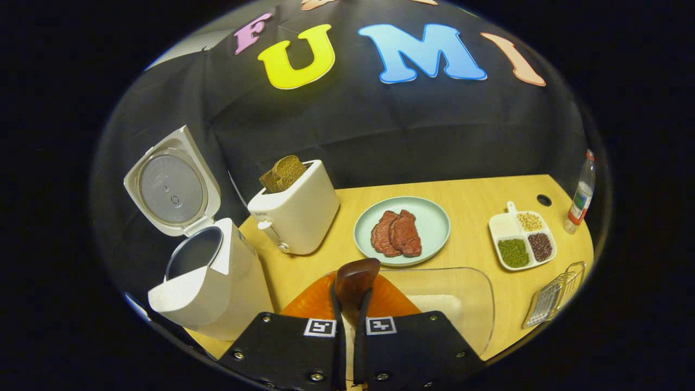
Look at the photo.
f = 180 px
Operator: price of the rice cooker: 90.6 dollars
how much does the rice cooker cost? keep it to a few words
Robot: 90.6 dollars
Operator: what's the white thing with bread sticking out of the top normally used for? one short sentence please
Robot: It's used for toasting slices of bread.
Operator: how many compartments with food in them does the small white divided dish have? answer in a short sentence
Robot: The dish has three compartments with food in them.
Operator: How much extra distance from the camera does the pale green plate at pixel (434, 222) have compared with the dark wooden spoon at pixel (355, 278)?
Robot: approx. 0.287 m
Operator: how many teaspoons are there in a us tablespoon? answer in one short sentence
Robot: There are three teaspoons in a US tablespoon.
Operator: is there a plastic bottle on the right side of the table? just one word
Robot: yes
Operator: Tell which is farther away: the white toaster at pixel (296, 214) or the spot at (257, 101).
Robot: the spot at (257, 101)
